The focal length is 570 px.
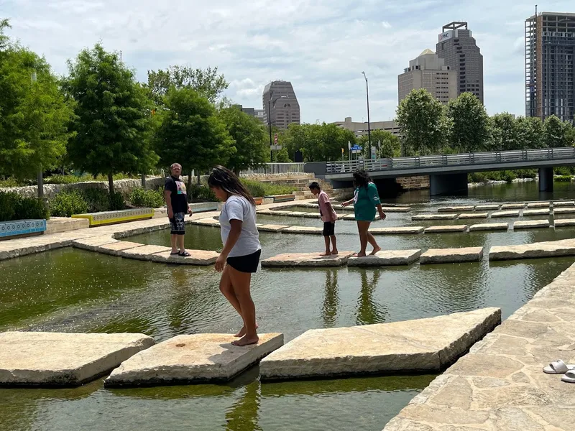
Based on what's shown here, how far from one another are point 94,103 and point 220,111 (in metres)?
16.7

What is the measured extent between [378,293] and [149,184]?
22874 millimetres

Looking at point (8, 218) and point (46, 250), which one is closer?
point (46, 250)

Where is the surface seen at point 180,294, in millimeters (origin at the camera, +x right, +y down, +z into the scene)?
(-1572, 1170, 8438)

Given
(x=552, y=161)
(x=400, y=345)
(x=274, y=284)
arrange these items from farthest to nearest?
(x=552, y=161) → (x=274, y=284) → (x=400, y=345)

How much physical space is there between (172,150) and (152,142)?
1235mm

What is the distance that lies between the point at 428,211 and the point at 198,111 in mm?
12731

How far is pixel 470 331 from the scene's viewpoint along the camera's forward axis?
521 cm

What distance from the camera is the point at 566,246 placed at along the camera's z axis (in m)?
10.0

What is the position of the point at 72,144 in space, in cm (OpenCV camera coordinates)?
(-838, -276, 2230)

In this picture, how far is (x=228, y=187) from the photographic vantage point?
5184 mm

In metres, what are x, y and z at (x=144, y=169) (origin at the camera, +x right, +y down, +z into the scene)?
(-5.88, -1.90, 23.47)

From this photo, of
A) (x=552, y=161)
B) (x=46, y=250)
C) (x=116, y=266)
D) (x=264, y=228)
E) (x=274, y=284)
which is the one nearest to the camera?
(x=274, y=284)

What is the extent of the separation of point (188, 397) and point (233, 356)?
0.57m

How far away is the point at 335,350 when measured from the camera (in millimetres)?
4875

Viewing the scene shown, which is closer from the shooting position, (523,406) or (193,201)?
(523,406)

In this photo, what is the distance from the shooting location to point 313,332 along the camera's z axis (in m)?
5.51

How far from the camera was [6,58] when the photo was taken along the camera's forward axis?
1706 centimetres

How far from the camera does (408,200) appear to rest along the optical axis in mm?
39594

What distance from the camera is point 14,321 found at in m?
7.20

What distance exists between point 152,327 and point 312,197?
31.4 m

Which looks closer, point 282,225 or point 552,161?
point 282,225

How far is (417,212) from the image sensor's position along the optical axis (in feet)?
79.3
